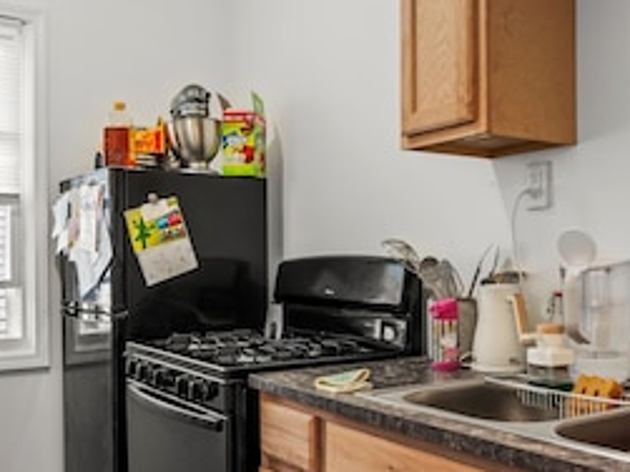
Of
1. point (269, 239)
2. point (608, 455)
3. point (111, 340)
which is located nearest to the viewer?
point (608, 455)

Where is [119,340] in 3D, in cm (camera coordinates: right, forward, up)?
(-65, 254, -35)

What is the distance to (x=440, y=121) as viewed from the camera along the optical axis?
1.77 m

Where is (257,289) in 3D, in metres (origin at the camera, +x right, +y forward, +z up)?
(-0.22, 2.88, -0.21)

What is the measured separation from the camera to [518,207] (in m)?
1.98

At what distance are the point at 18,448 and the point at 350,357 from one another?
1681 millimetres

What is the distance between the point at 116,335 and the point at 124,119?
0.92 meters

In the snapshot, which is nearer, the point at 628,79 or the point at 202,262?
the point at 628,79

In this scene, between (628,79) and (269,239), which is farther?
(269,239)

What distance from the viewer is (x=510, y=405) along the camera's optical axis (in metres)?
1.67

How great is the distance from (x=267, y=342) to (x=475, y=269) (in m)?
0.67

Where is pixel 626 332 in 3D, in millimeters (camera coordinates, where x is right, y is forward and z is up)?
(704, 1676, -219)

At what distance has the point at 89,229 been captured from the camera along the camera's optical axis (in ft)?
8.93

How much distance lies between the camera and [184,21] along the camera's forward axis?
345 centimetres

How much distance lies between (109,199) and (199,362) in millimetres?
818

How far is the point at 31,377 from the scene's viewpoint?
309 cm

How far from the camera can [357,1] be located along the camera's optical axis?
2637 millimetres

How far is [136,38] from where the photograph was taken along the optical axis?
335 centimetres

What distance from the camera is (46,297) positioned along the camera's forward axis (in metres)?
3.12

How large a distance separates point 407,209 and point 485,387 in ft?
2.80

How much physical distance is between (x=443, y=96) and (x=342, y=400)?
75 centimetres

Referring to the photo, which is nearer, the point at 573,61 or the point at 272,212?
the point at 573,61

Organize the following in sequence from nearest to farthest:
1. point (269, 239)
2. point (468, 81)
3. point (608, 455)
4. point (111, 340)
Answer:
1. point (608, 455)
2. point (468, 81)
3. point (111, 340)
4. point (269, 239)
